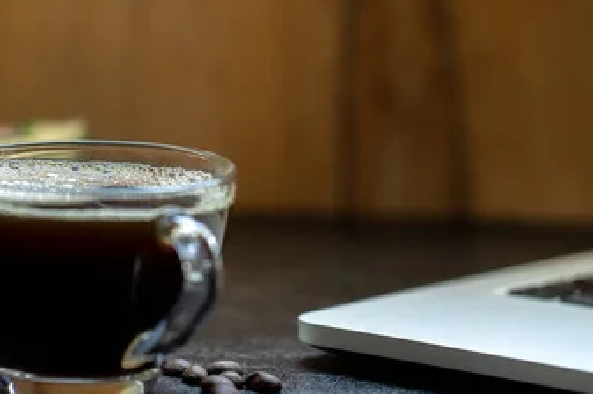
In camera coordinates, the cup handle has a depth of 61.7 cm.
Between the cup base at (78, 387) and the cup handle at (194, 277), the distance is 5.4 cm.
